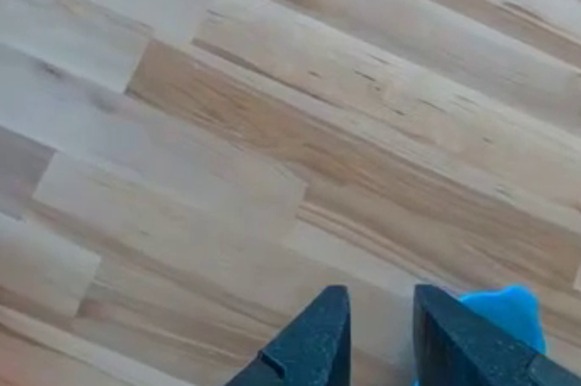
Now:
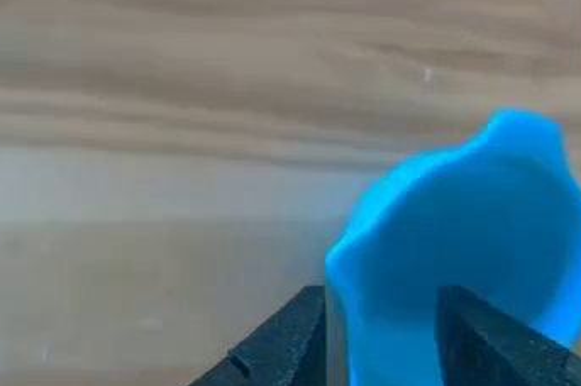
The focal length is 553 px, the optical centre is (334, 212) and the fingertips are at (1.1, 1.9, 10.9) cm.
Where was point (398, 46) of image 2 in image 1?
[484, 250]
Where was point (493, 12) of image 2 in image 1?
[532, 252]
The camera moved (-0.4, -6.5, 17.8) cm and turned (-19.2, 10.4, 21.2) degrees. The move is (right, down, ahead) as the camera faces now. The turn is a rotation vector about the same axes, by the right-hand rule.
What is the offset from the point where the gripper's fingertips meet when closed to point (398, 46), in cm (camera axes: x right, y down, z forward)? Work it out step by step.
Match in image 1: (484, 250)
Lens distortion: small
Without the rotation = (484, 250) rotated by (19.2, -10.4, -21.2) degrees = (355, 26)
Shift in x = 355 - 398 = -43 px
Pixels from centre = 355 - 334 = 21 px
Depth = (focal length · move right - pixels from centre · move ahead) / shift = (553 · (-0.4) - 21 · 17.8) / (-43) = (-221.2 - 373.8) / (-43) = -595 / (-43) = 13.8 cm
Right of the camera = (x - centre x) · depth / focal length = (398 - 334) · 13.8 / 553 = 1.6 cm
Down from the camera = (y - centre y) · depth / focal length = (46 - 212) · 13.8 / 553 = -4.1 cm
From the fingertips = (right, down, depth) - fingertips = (1.6, -4.1, 13.8) - (1.1, 1.9, 10.9) = (0.5, -6.0, 2.9) cm
Between the fingers? no
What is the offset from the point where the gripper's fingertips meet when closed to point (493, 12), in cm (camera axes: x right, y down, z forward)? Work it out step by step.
Match in image 1: (532, 252)
Lens distortion: small
Without the rotation = (532, 252) rotated by (19.2, -10.4, -21.2) degrees = (400, 12)
Shift in x = 400 - 493 = -93 px
Pixels from centre = 400 - 334 = 66 px
Depth = (focal length · move right - pixels from centre · move ahead) / shift = (553 · (-0.4) - 66 · 17.8) / (-93) = (-221.2 - 1174.8) / (-93) = -1396 / (-93) = 15.0 cm
Right of the camera = (x - centre x) · depth / focal length = (493 - 334) · 15.0 / 553 = 4.3 cm
Down from the camera = (y - centre y) · depth / focal length = (12 - 212) · 15.0 / 553 = -5.4 cm
From the fingertips = (right, down, depth) - fingertips = (4.3, -5.4, 15.0) - (1.1, 1.9, 10.9) = (3.2, -7.3, 4.1) cm
Between the fingers? no
